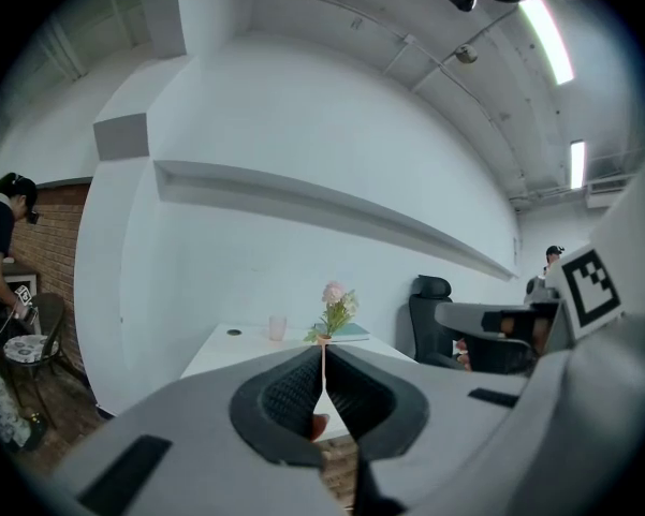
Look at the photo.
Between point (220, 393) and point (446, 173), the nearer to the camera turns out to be point (220, 393).
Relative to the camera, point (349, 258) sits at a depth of 94 cm.
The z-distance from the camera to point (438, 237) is 117 cm.
